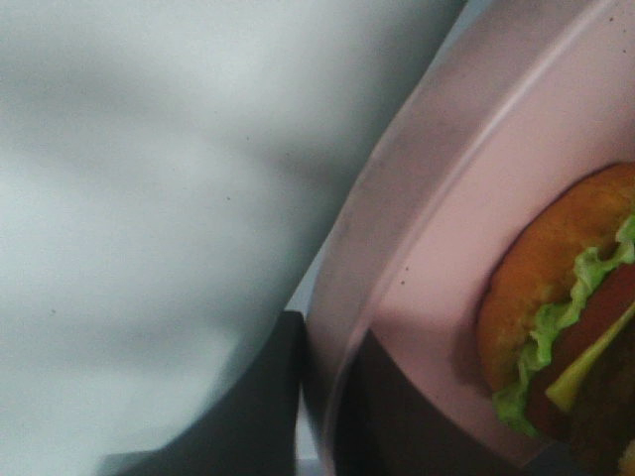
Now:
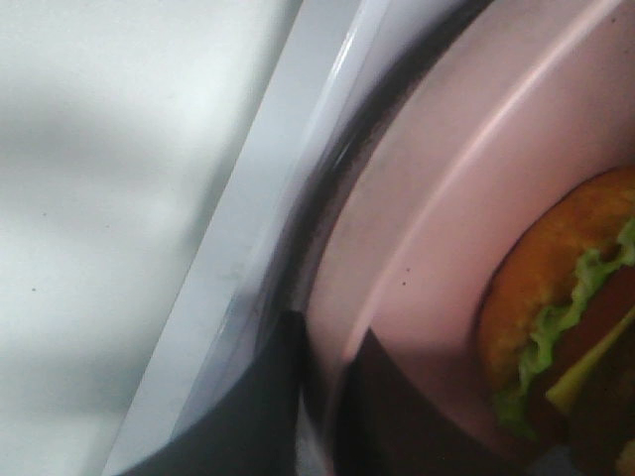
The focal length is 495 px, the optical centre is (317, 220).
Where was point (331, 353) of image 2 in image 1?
moved
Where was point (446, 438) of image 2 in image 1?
on the gripper
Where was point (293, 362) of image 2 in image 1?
on the gripper
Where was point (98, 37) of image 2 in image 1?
out of view
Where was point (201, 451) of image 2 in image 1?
on the gripper
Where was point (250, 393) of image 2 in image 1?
on the gripper
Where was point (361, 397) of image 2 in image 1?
on the gripper
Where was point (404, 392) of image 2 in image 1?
on the gripper
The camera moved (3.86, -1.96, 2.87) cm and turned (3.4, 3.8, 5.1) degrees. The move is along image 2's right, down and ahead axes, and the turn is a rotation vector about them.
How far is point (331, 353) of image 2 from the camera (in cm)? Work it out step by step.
Same point in image 1: it moved, so can't triangulate
Depth by eye ~ 9.4 cm
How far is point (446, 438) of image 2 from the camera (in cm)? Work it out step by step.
Same point in image 1: it moves with the camera, so can't triangulate
Depth by eye ~ 7.0 cm
